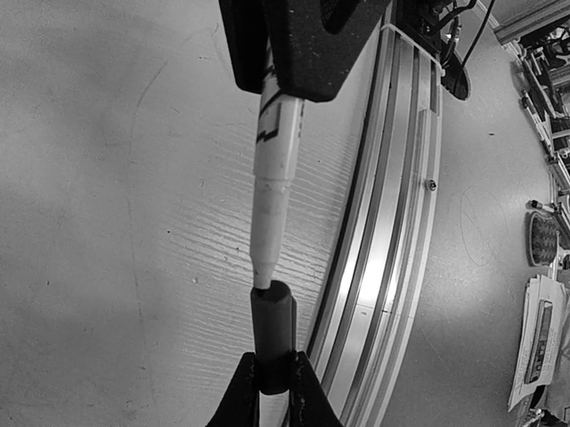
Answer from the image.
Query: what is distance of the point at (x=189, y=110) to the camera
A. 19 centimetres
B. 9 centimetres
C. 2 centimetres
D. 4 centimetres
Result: A
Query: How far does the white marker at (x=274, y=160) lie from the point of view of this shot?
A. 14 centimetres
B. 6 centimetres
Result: B
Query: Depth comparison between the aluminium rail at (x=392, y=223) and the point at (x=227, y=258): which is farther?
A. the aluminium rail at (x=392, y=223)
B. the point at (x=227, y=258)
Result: A
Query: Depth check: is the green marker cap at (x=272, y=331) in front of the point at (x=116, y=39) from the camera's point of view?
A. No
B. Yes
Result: B
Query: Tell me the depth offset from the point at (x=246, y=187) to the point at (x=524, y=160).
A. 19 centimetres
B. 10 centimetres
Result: A
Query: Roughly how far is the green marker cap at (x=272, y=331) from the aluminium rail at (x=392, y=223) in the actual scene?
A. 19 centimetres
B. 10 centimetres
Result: A
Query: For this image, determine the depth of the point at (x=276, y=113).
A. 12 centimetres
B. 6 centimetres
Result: B
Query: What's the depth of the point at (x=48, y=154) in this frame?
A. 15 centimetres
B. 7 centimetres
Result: A
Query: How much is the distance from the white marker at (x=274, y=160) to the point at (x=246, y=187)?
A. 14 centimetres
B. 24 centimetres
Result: A
